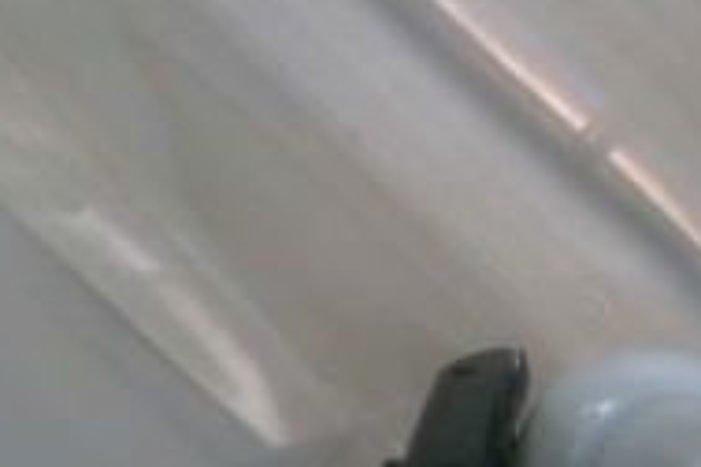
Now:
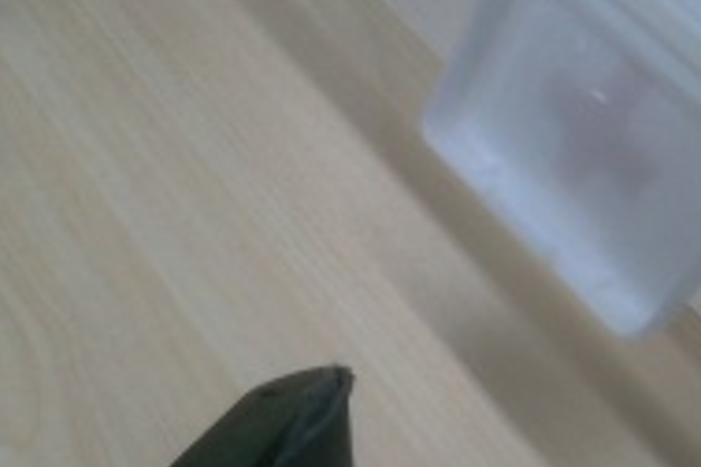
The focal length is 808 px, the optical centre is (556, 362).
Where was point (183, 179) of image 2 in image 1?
out of view
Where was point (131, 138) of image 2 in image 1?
out of view
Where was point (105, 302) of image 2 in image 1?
out of view
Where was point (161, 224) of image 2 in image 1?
out of view
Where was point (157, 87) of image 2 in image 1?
out of view
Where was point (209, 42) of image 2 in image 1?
out of view
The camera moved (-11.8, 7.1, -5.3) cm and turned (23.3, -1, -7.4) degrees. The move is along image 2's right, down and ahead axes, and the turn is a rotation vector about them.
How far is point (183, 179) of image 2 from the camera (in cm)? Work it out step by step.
In image 1: out of view, so can't triangulate
Estimated depth ≈ 21.9 cm
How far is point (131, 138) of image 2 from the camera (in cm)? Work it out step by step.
In image 1: out of view, so can't triangulate
Estimated depth ≈ 22.4 cm
